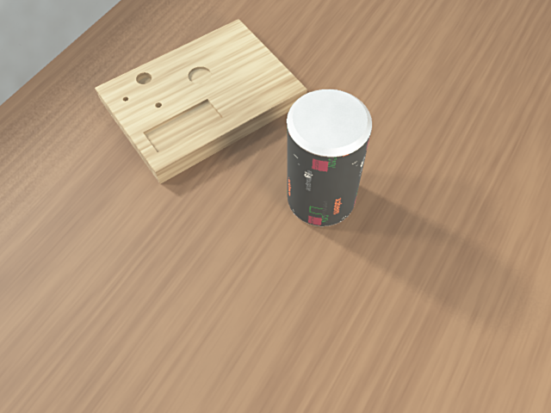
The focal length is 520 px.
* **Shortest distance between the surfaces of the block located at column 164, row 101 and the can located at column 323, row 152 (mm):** 73
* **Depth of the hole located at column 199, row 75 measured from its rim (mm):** 3
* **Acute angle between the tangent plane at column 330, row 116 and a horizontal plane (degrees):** 0
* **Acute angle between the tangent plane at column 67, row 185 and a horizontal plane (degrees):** 0
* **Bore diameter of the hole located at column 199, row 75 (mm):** 25
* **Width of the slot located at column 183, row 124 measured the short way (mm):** 30
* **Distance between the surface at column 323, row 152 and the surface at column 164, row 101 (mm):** 227
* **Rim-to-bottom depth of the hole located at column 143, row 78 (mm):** 8
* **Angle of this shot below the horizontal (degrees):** 60
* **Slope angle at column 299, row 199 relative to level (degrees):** 90
